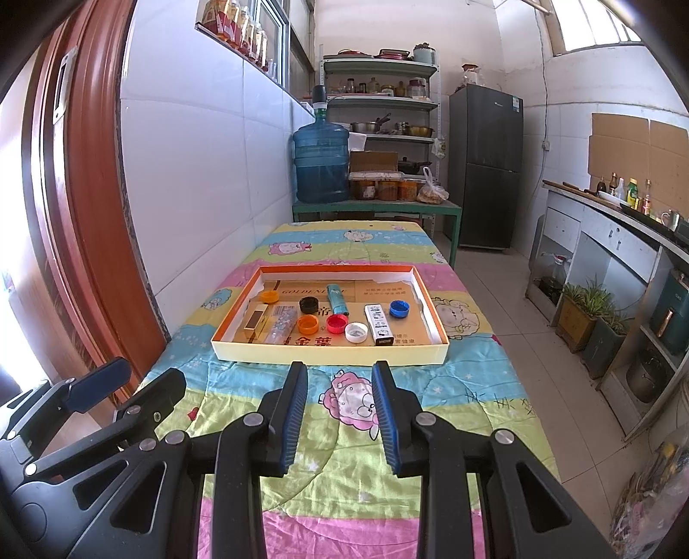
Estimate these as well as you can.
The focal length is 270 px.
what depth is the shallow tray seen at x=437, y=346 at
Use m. 0.301m.
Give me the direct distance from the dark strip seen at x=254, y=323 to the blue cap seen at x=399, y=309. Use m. I'd say 0.225m.
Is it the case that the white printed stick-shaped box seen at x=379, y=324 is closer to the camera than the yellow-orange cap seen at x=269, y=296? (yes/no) yes
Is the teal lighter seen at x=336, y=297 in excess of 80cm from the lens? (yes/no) no
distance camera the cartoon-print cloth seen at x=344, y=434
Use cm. About 23.9cm from the camera.
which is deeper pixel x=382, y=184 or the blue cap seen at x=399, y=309 The farther one is pixel x=382, y=184.
